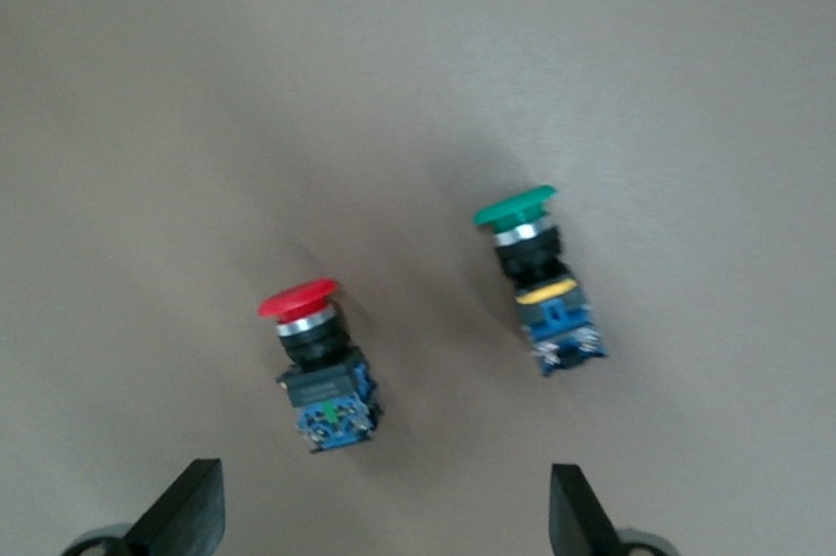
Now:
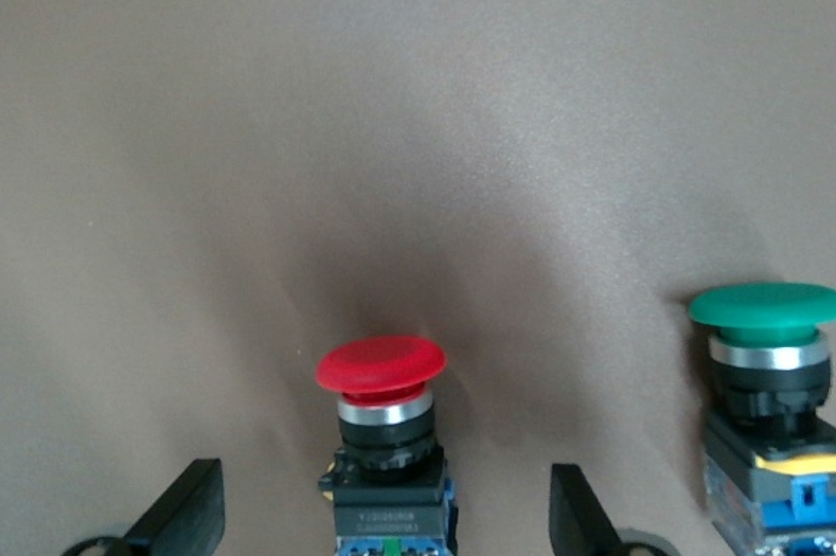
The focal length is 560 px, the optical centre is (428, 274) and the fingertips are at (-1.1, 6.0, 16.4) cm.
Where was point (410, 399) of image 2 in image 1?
[314, 313]
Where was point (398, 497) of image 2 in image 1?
[322, 375]
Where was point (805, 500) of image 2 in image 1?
[553, 317]
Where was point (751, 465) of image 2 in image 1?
[517, 304]
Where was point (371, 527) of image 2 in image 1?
[311, 398]
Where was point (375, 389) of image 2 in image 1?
[289, 310]
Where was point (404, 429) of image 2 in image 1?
[314, 333]
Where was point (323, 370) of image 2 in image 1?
[261, 309]
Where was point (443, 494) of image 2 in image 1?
[354, 369]
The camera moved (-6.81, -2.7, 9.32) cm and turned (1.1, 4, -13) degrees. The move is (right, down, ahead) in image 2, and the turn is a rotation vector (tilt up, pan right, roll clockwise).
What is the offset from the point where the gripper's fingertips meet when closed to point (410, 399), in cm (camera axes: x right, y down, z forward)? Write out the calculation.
In image 1: (314, 313)
Lens distortion: small
Without the rotation = (314, 313) rotated by (-1.1, -4, 13) degrees = (266, 293)
Shift in x = 266 - 410 = -144 px
Pixels from centre = 266 - 428 = -162 px
Depth = (focal length * move right - pixels from centre * move ahead) / shift = (560 * (-6.81) - (-162) * 9.32) / (-144) = (-3813.6 - (-1509.84)) / (-144) = -2303.76 / (-144) = 16.0 cm
Right of the camera = (x - centre x) * depth / focal length = (410 - 428) * 16.0 / 560 = -0.5 cm
Down from the camera = (y - centre y) * depth / focal length = (399 - 274) * 16.0 / 560 = 3.6 cm
From the fingertips = (right, down, depth) - fingertips = (-0.5, 3.6, 16.0) - (-1.1, 6.0, 16.4) = (0.6, -2.4, -0.4) cm
If I closed now, would that point be between the fingertips? no
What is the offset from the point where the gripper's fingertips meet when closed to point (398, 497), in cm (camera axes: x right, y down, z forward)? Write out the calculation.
In image 1: (322, 375)
Lens distortion: small
Without the rotation = (322, 375) rotated by (-1.1, -4, 13) degrees = (259, 356)
Shift in y = 356 - 497 = -141 px
Pixels from centre = 356 - 274 = 82 px
Depth = (focal length * move down - pixels from centre * move ahead) / shift = (560 * (-2.7) - 82 * 9.32) / (-141) = (-1512 - 764.24) / (-141) = -2276.24 / (-141) = 16.1 cm
Right of the camera = (x - centre x) * depth / focal length = (398 - 428) * 16.1 / 560 = -0.9 cm
Down from the camera = (y - centre y) * depth / focal length = (497 - 274) * 16.1 / 560 = 6.4 cm
From the fingertips = (right, down, depth) - fingertips = (-0.9, 6.4, 16.1) - (-1.1, 6.0, 16.4) = (0.2, 0.4, -0.3) cm
If I closed now, would that point be between the fingertips? yes
